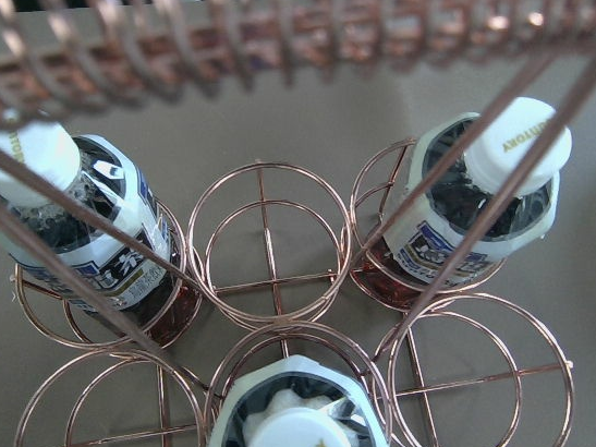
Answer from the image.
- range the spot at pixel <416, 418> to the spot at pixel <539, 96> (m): 0.28
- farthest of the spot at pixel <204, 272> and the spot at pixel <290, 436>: spot at pixel <204, 272>
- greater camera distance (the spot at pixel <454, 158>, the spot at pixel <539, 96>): spot at pixel <539, 96>
